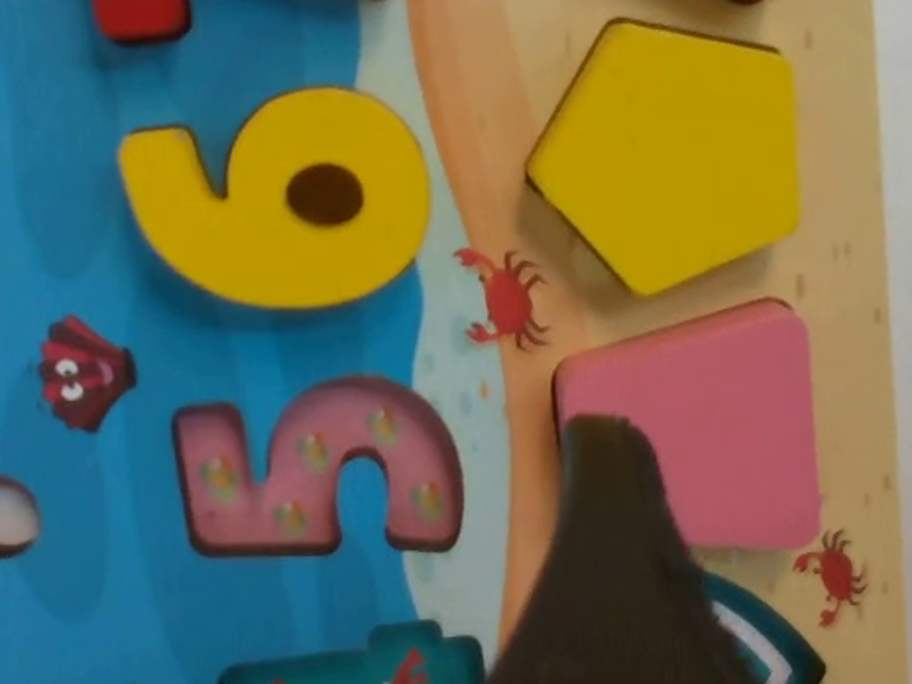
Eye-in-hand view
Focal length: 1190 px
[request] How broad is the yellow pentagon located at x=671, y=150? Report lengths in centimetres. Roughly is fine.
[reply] roughly 3 cm
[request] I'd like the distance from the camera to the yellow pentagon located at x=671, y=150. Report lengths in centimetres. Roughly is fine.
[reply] roughly 15 cm
